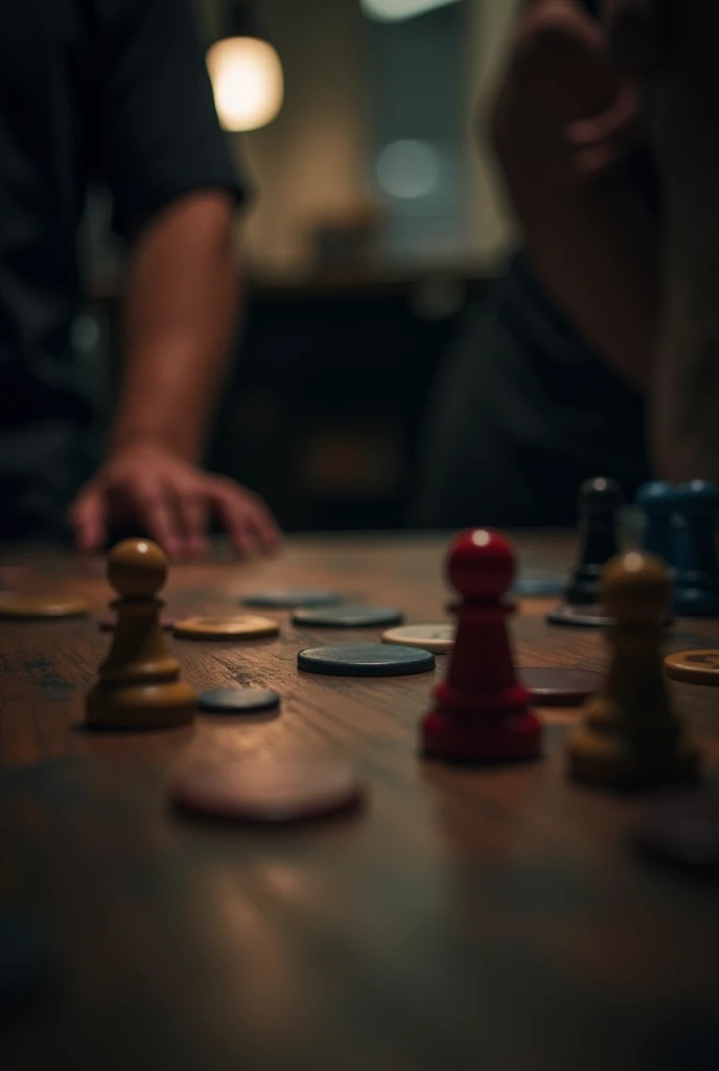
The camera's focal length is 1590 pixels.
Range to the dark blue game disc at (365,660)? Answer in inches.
17.3 in.
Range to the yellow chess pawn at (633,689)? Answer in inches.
13.3 in.
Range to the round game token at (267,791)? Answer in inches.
12.3 in.
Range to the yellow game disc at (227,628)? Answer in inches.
20.2 in.
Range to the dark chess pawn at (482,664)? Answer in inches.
14.1 in.
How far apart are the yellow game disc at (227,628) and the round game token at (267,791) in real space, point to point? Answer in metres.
0.204 m.
